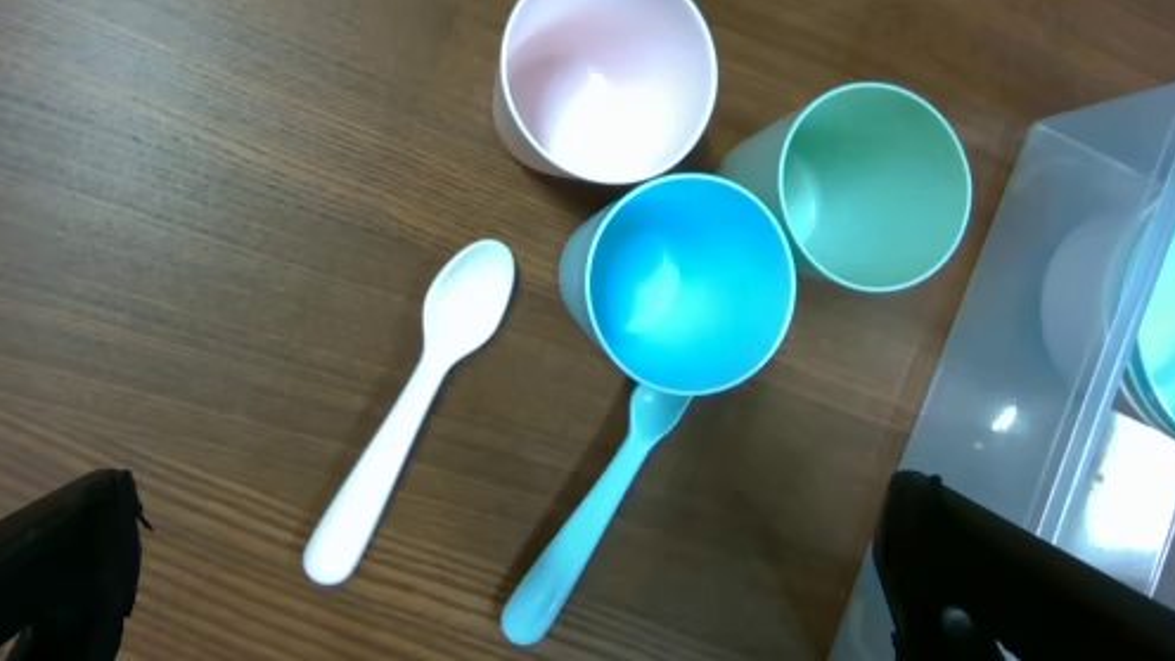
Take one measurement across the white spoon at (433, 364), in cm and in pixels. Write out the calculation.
Physical size ≈ 15.9 cm
Edges: (325, 583), (495, 242)
Size in pixels = √((495 − 325)² + (583 − 242)²) = 381 px
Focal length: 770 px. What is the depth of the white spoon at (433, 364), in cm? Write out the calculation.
Distance = focal length × physical size ÷ size in pixels = 770 × 15.9 ÷ 381 = 32.1 cm
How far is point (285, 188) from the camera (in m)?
0.323
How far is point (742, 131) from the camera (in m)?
0.358
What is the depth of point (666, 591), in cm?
34.7
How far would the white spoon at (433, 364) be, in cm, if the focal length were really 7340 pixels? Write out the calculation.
Distance = focal length × physical size ÷ size in pixels = 7340 × 15.9 ÷ 381 = 306.3 cm
